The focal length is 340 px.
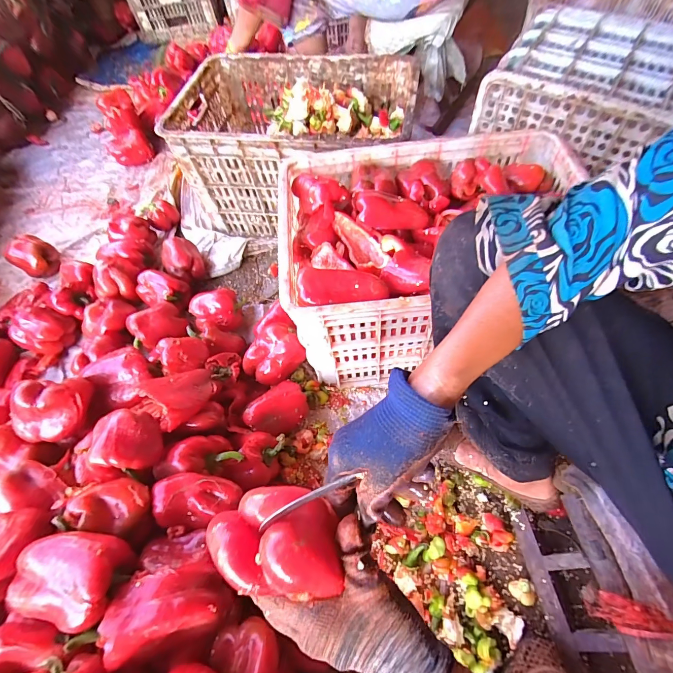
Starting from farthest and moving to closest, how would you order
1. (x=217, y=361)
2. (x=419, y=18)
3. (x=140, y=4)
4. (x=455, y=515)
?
(x=140, y=4), (x=419, y=18), (x=217, y=361), (x=455, y=515)

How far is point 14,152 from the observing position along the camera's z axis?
125.2cm

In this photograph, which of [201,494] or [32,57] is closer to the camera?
[201,494]

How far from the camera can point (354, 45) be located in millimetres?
1434

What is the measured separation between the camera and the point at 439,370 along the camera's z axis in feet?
0.811

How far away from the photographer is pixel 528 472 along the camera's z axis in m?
0.475

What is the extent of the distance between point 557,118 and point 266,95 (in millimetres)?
740

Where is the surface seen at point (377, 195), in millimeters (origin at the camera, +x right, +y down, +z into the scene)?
(70, -225, 570)

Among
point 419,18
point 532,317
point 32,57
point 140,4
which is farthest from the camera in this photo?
point 140,4

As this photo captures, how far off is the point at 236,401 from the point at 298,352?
0.499 feet

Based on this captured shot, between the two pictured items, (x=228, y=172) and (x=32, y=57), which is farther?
(x=32, y=57)

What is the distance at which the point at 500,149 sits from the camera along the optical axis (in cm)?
65.5

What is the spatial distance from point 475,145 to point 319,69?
0.525 metres

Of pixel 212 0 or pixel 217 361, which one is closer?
pixel 217 361

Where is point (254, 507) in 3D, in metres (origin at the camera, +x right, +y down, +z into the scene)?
(-0.064, 0.137, 0.272)

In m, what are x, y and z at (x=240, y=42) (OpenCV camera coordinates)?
(-0.298, -0.930, 1.181)

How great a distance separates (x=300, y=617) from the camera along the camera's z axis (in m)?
0.250

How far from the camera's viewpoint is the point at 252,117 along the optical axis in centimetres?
103.8

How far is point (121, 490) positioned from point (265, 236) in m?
0.683

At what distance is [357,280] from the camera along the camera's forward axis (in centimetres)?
48.8

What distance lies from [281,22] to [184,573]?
53.85 inches

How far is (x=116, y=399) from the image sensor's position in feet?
2.073

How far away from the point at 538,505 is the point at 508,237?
0.457 meters
